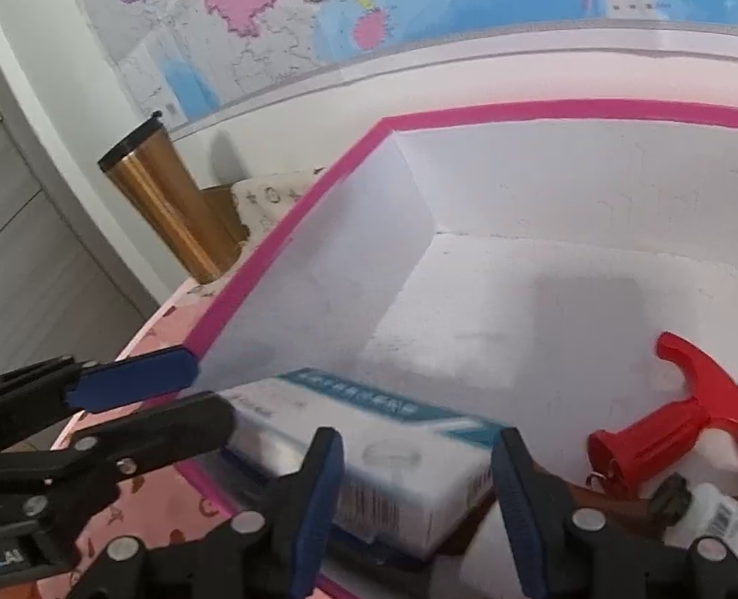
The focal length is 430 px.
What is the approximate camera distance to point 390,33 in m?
0.269

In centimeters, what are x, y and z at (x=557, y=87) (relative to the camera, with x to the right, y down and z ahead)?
(11.3, -13.6, 22.7)

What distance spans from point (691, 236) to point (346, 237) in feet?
0.693

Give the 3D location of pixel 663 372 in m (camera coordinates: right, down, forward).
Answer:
(0.147, 0.035, 0.177)

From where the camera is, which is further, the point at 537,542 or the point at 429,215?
the point at 429,215

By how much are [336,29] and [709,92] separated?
0.871ft

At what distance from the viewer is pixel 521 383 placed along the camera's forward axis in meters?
0.214

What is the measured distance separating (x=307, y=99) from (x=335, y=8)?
0.349ft

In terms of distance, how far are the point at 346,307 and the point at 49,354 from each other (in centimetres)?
135.1

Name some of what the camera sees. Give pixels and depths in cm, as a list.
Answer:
- black lid (131, 143): 36.8 cm
- red T-shaped handle (678, 411): 14.4 cm

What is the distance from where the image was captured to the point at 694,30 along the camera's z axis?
143 mm

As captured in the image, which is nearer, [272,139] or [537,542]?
[537,542]

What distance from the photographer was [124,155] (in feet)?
1.204

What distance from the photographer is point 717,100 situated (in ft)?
0.529

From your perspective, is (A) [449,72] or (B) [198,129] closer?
(A) [449,72]

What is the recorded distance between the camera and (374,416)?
147 mm

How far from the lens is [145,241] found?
3.901ft

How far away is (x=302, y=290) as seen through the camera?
23.9 centimetres
